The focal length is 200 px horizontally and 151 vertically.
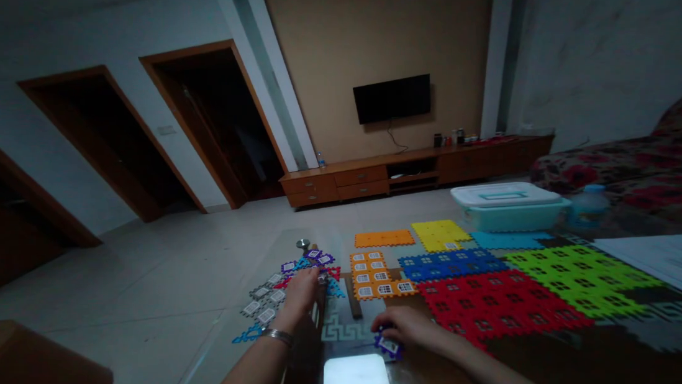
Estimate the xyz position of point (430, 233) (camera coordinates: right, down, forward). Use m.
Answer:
(0.308, 0.190, 0.682)

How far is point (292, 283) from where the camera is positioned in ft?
1.43

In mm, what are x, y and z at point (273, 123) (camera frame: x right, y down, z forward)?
(-662, -897, 1947)

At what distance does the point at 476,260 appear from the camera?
0.52 metres

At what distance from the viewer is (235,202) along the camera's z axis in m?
2.81

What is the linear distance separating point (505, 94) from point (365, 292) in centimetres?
269.1

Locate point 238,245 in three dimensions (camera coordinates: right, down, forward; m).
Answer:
(-0.943, 0.650, 1.777)

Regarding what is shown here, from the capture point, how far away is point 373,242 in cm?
67.6

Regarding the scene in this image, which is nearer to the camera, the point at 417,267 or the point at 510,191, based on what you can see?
the point at 417,267

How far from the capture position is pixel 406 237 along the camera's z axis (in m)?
0.68

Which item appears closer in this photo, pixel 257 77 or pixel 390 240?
pixel 390 240

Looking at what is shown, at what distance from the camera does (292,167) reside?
2195 millimetres

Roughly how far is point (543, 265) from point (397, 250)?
34.0 centimetres

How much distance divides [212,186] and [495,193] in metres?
2.86

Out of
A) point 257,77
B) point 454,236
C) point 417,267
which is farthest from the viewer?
point 257,77

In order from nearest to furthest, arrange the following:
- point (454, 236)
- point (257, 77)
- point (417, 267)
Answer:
point (417, 267) < point (454, 236) < point (257, 77)

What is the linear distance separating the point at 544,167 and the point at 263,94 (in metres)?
2.22

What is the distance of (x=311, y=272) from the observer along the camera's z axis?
1.496 ft

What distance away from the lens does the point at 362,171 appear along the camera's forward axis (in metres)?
1.88

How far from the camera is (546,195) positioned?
0.60 metres

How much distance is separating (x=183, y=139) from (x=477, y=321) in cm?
281.0

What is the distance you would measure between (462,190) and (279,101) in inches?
74.11
